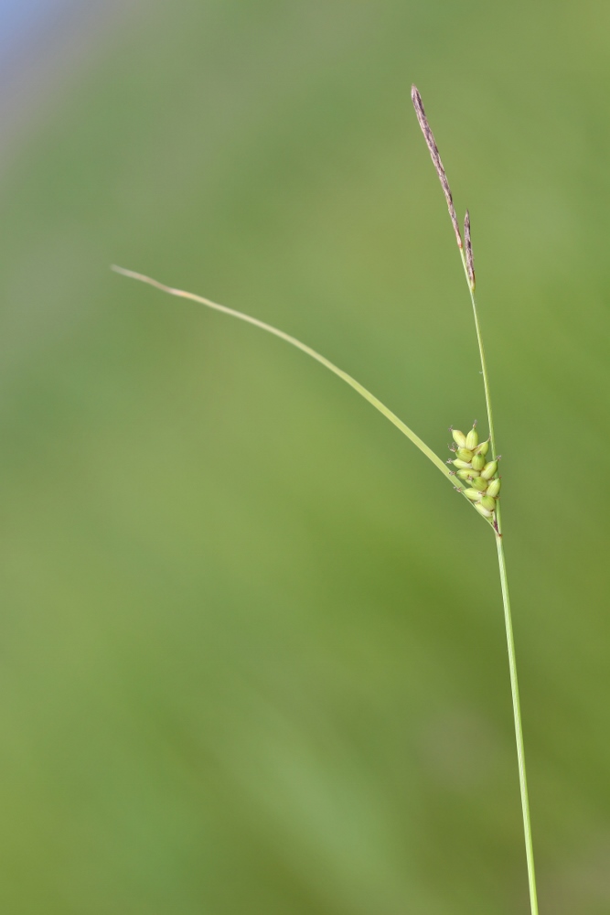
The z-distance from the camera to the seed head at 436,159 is 127 millimetres.
